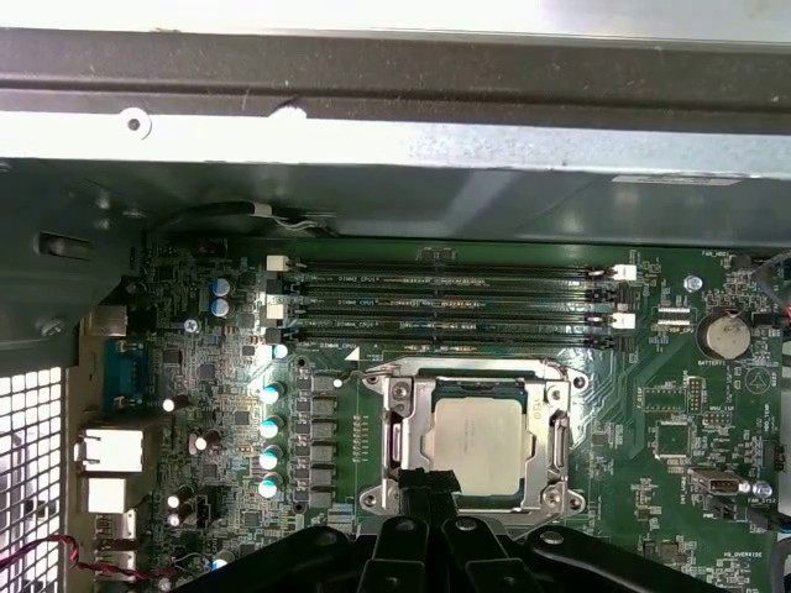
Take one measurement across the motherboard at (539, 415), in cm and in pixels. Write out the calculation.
True size: about 28.3 cm
Opposite edges: (161, 414), (779, 416)
Apparent size = sqrt((779 - 161)^2 + (416 - 414)^2) = 618 px
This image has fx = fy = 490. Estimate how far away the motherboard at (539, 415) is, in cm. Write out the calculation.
Distance = focal length * true size / apparent size = 490 * 28.3 / 618 = 22.4 cm
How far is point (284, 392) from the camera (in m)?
0.221
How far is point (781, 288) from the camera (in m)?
0.225
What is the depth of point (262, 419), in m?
0.221
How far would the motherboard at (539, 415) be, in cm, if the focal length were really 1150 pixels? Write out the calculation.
Distance = focal length * true size / apparent size = 1150 * 28.3 / 618 = 52.7 cm
